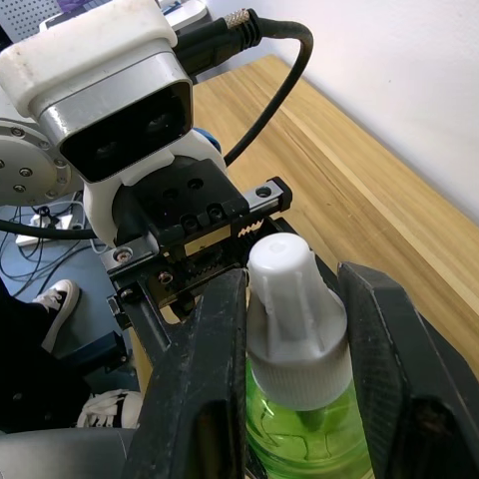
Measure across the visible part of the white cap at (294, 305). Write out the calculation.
Physical size ≈ 4.3 cm
Opposite edges: (287, 233), (304, 409)
Size in pixels = √((304 - 287)² + (409 - 233)²) = 177 px
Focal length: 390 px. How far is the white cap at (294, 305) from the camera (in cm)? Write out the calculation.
Depth = focal length · physical size / size in pixels = 390 · 4.3 / 177 = 9.5 cm
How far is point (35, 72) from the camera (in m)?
0.09
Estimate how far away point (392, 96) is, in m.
0.36
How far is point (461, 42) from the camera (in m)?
0.26
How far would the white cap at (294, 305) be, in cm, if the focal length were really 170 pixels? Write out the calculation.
Depth = focal length · physical size / size in pixels = 170 · 4.3 / 177 = 4.1 cm
